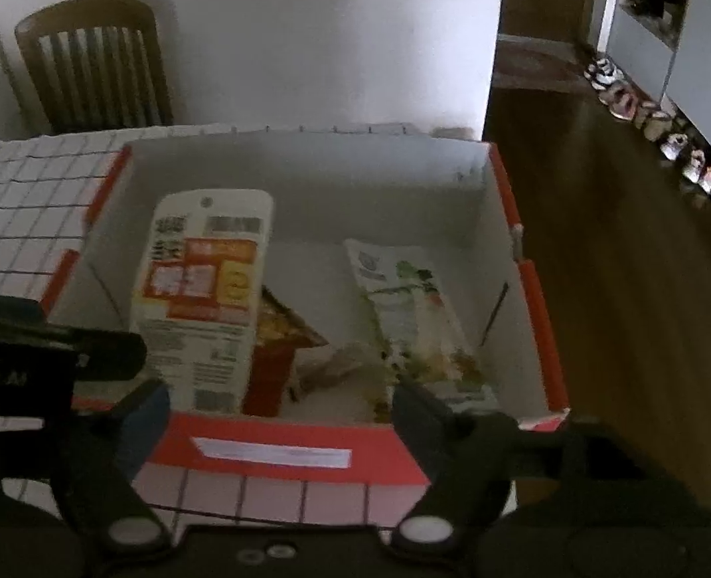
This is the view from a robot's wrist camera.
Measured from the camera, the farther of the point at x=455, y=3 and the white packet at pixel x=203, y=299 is the point at x=455, y=3.
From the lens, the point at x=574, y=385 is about 1183 mm away.
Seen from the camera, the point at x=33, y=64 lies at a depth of 965 mm.
